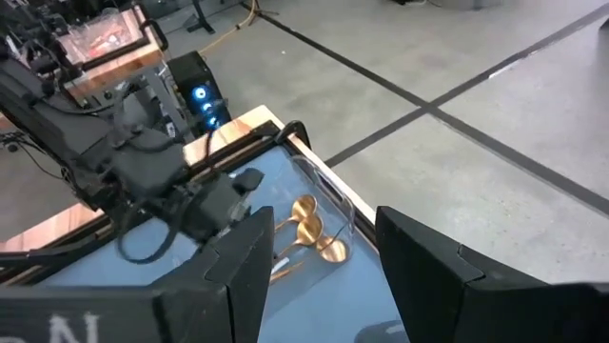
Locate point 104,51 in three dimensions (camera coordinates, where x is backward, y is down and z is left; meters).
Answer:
(-1.465, -0.558, 0.949)

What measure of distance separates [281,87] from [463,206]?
1.69 metres

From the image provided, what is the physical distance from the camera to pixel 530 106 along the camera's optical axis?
5.765 feet

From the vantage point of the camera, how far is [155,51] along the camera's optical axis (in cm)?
141.0

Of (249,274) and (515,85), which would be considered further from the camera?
(515,85)

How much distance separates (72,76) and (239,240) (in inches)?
65.72

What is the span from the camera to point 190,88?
1.98 meters

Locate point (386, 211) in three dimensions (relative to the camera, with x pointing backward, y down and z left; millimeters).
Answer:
(-99, 14, -27)

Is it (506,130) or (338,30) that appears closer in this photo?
(506,130)

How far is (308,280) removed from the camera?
480 millimetres

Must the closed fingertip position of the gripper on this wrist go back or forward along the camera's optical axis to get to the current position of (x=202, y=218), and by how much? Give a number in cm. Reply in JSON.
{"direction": "forward", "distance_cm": 25.9}

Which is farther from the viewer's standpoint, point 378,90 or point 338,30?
point 338,30

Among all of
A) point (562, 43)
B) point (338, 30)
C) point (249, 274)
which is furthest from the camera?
point (338, 30)

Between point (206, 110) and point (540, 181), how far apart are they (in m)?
1.92

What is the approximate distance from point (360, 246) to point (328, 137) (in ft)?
4.99

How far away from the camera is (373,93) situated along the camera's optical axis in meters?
2.19

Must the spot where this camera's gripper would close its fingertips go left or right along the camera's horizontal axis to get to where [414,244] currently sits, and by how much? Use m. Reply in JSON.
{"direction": "right", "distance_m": 0.018}

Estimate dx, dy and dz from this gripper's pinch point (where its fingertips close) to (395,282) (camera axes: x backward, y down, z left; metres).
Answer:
(0.018, 0.015, -0.017)

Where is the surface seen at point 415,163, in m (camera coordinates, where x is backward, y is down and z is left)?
(-1.664, -0.029, -0.606)

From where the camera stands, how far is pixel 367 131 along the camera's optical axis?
1.94m

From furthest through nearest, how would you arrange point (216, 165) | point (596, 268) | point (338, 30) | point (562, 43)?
point (338, 30), point (562, 43), point (596, 268), point (216, 165)

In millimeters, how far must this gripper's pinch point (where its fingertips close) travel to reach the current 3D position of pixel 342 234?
423

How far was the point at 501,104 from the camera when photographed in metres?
1.82

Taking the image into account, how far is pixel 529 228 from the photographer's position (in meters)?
1.28

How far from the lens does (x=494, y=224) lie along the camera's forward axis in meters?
1.33

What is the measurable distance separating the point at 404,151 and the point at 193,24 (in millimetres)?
3648

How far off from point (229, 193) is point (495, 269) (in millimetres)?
344
